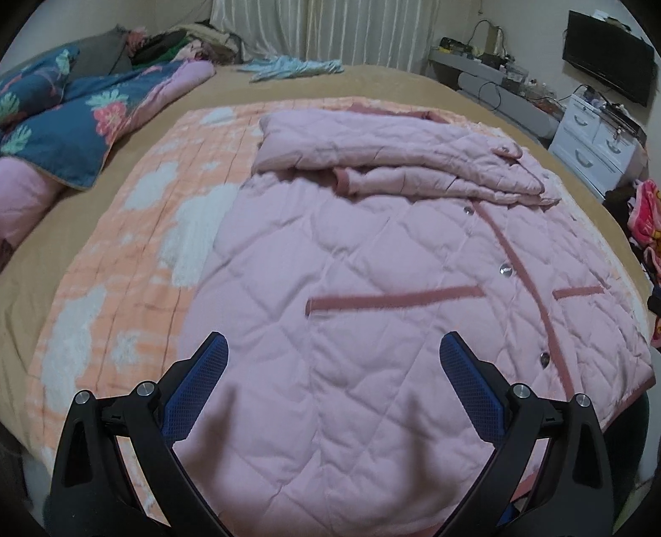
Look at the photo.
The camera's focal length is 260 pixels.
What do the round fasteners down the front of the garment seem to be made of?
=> They seem to be made of shiny metal.
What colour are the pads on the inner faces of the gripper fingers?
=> Dark blue
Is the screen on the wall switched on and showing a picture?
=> No, the screen is dark.
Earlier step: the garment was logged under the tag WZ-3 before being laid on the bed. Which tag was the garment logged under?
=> WZ-3
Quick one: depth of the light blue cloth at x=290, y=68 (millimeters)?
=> 873
